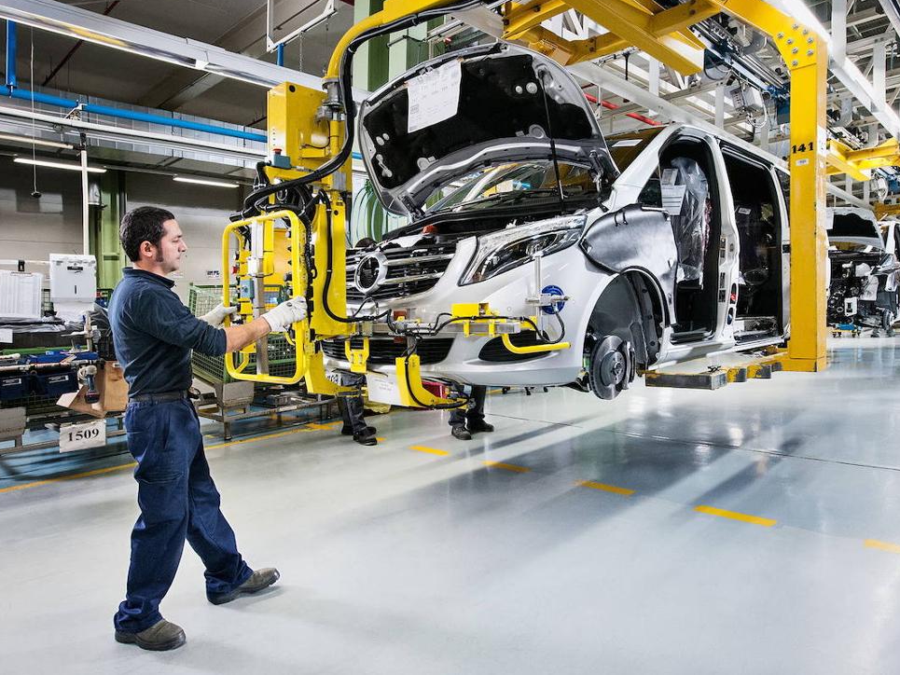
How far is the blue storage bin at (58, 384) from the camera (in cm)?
423.8
